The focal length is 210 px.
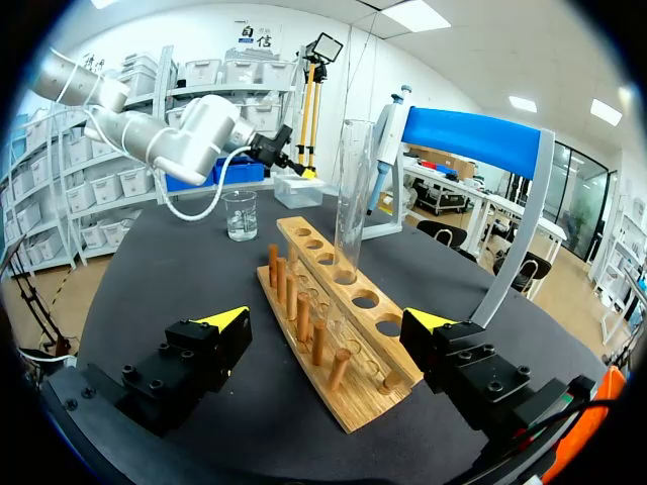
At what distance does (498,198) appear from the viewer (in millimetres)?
1387

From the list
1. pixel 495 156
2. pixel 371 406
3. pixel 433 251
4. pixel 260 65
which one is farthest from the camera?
pixel 260 65

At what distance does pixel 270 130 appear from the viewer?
1564mm

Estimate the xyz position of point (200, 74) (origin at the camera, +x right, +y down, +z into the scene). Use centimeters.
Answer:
(-97.7, -124.1, 105.9)

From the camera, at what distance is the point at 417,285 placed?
0.306 m

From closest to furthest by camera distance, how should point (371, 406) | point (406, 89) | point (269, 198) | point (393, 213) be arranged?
point (371, 406), point (406, 89), point (393, 213), point (269, 198)

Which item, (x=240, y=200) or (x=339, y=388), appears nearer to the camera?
(x=339, y=388)

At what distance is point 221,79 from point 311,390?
2.009 metres

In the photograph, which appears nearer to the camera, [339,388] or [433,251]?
[339,388]

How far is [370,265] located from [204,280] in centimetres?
26.4

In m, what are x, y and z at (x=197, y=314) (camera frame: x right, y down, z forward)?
(-0.160, 0.097, 0.214)

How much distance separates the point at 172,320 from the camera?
0.194m

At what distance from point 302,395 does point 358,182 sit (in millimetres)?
184

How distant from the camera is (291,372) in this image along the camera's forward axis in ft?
0.563

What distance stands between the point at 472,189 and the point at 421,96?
2.443m

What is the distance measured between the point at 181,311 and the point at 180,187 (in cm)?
159.4

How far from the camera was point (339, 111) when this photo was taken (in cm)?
232.2

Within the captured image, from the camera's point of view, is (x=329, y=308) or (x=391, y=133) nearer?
(x=329, y=308)

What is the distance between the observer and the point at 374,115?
2.586m

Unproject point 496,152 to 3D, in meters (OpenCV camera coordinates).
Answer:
(0.204, -0.101, 0.182)

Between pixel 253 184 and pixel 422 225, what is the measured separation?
1.324 metres

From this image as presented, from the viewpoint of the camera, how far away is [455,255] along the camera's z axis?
0.400 metres

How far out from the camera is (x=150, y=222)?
0.408m
